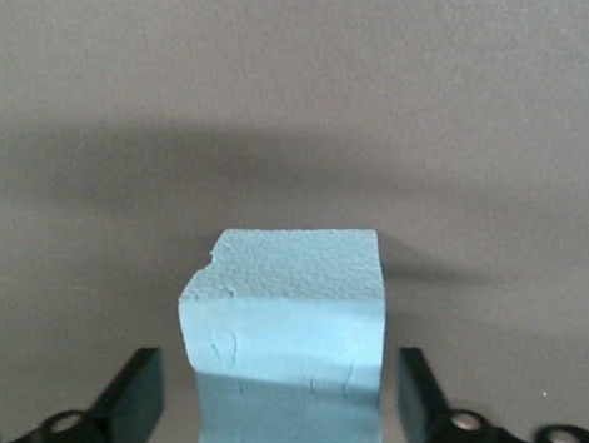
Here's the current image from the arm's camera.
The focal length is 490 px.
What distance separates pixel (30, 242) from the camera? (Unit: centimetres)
It's roughly 20.3 cm from the lens.

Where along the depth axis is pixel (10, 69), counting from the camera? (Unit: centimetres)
Somewhere near 18.0 cm.

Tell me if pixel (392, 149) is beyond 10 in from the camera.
no

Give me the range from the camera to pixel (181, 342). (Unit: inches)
Roughly 8.3 in.

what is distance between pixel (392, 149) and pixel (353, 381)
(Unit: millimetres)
Roughly 84 mm in a straight line.

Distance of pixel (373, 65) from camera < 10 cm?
no

